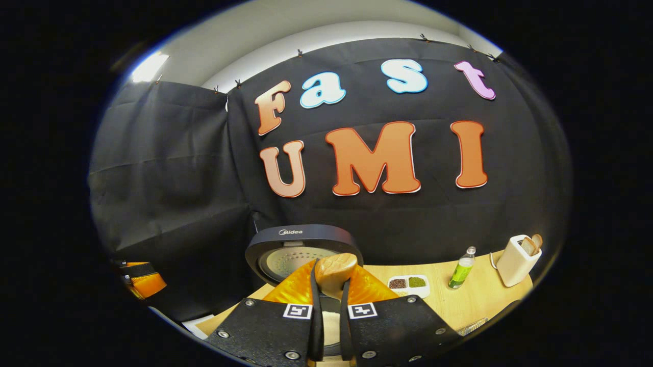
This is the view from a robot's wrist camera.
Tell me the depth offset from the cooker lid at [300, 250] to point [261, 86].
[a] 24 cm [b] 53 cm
b
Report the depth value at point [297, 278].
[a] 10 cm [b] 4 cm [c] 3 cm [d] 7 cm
a
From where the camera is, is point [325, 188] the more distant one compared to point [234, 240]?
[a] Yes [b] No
b
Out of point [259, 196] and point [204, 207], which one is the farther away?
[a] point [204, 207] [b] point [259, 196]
b
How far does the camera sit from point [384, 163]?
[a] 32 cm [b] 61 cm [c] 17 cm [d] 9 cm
b
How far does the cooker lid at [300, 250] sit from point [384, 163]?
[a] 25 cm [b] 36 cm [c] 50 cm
c
